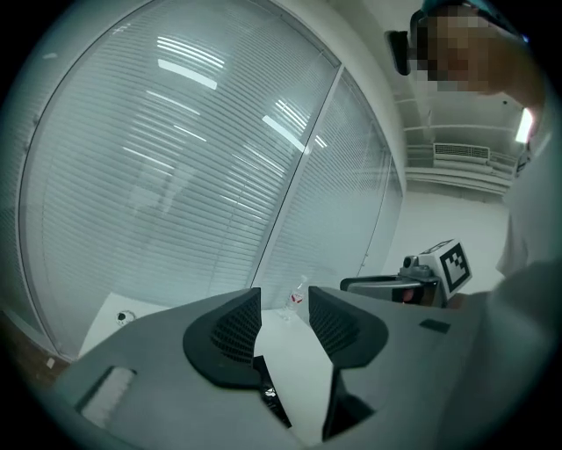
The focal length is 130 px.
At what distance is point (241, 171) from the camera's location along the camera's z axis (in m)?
0.443

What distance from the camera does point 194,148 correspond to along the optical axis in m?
0.338

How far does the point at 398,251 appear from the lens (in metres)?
1.686

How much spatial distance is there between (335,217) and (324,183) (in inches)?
9.05

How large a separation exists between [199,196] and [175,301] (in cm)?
40.9

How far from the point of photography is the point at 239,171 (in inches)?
17.28

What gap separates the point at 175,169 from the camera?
0.323 metres

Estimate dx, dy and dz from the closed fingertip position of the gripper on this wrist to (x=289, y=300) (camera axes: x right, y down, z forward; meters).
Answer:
(0.024, 0.293, 0.445)

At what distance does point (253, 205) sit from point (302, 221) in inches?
10.49

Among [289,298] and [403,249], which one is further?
[403,249]

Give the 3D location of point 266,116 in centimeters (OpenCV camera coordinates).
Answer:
(-6.2, -42.2, 43.4)

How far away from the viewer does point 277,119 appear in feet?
1.508

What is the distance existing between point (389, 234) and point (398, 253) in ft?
1.473

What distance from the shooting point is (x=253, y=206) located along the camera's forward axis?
1.634 feet

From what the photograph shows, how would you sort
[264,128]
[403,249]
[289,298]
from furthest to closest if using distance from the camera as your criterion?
[403,249] → [289,298] → [264,128]

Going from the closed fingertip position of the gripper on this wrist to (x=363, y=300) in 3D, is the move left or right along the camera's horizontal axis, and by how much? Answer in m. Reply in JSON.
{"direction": "right", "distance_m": 0.039}

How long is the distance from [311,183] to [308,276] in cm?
53.7

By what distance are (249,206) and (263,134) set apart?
0.286 metres

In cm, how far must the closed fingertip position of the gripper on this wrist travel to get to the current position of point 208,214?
40.7

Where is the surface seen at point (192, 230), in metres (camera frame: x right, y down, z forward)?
(-0.299, 0.022, 0.394)

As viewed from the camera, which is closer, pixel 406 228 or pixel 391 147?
pixel 391 147

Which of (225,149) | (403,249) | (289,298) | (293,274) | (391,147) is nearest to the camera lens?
(225,149)

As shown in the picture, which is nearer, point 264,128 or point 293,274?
point 264,128

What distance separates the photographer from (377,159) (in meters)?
1.020

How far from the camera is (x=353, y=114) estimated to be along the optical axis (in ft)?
2.411

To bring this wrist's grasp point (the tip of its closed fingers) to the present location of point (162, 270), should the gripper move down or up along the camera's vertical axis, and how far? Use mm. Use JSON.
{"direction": "down", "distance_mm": 105}

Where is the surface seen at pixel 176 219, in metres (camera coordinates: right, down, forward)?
(-0.338, -0.015, 0.357)
